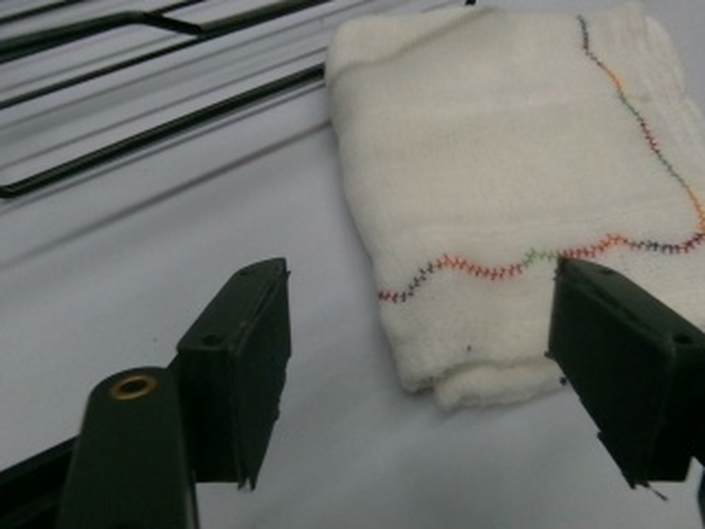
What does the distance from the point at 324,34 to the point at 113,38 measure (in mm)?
88

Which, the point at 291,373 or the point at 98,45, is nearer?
the point at 291,373

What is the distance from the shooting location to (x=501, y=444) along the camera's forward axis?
130 mm

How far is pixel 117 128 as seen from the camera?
178mm

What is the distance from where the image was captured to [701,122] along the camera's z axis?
0.181 meters

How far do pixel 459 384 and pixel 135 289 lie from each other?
10.0 centimetres

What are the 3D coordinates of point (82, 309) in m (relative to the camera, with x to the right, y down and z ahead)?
(-0.080, 0.014, 0.144)

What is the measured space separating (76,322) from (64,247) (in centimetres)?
2.7

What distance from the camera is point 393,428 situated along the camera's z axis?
0.131m

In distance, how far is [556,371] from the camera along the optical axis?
0.130 meters

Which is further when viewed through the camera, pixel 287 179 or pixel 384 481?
pixel 287 179

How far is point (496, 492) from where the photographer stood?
0.124 m

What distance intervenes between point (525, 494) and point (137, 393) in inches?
4.11

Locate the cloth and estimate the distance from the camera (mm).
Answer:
[543,166], 154 mm

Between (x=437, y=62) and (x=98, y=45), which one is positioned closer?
(x=437, y=62)

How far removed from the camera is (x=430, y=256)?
5.41 inches

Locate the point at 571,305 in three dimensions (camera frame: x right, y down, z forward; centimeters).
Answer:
(4.1, 0.8, 8.8)

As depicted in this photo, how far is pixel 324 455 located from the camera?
12.7 centimetres
